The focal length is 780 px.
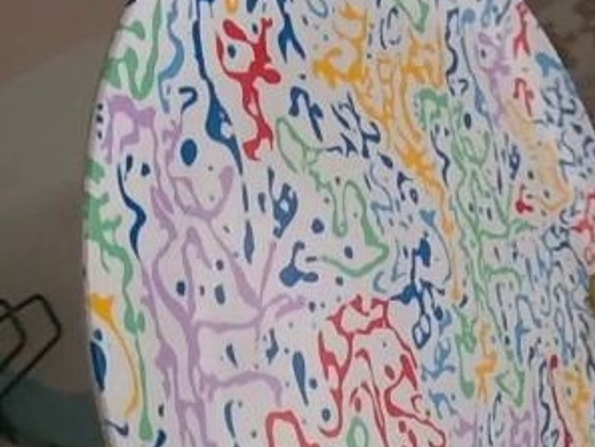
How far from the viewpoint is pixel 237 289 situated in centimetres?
16.9

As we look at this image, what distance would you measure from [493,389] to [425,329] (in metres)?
0.04

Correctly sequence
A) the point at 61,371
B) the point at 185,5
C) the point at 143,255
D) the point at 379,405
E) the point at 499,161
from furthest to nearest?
the point at 61,371
the point at 499,161
the point at 379,405
the point at 185,5
the point at 143,255

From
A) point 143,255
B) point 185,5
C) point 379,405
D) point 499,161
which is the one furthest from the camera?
point 499,161

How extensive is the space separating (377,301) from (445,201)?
0.05 metres

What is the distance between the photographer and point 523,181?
0.919 ft

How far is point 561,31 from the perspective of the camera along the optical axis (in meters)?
0.75

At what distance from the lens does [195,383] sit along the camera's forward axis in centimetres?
15.3

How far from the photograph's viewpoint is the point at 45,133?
403 mm

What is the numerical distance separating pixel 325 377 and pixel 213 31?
0.08 meters

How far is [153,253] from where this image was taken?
151 mm

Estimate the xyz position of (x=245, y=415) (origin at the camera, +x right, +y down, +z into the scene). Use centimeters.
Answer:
(-1.1, 4.1, 16.3)

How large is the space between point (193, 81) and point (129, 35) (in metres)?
0.02

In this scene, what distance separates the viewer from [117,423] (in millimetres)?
132

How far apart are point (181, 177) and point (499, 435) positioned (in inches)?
5.32

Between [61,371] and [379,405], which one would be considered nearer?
[379,405]

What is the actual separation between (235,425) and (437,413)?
77mm

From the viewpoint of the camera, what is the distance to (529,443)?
24.6cm

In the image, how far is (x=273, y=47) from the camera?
0.20m

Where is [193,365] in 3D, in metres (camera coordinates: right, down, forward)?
(-0.021, 0.028, 0.154)

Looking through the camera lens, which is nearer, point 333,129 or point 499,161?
point 333,129

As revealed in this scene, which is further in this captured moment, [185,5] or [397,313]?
[397,313]

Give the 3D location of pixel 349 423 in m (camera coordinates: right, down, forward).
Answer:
(0.013, 0.049, 0.187)
